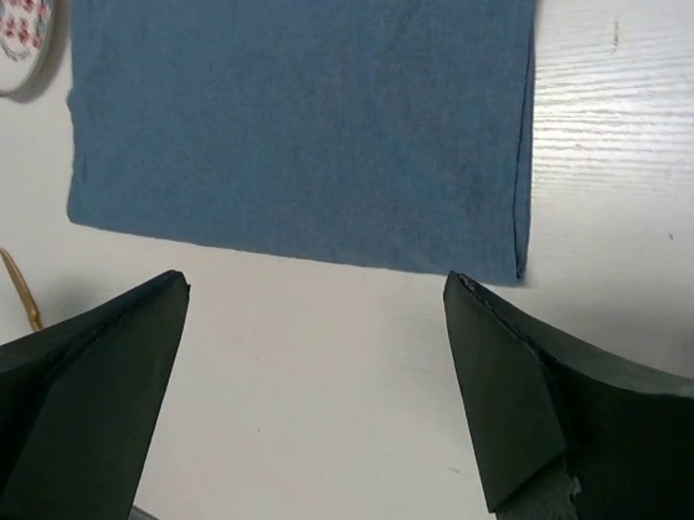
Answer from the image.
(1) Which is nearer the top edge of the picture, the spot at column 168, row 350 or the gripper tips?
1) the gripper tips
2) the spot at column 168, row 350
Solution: 1) the gripper tips
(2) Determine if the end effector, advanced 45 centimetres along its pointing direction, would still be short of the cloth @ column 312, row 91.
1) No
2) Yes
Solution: 1) No
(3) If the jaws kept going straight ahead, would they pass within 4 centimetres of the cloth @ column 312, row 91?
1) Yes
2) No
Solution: 2) No
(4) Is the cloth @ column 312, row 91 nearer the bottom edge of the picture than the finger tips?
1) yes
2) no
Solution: 2) no
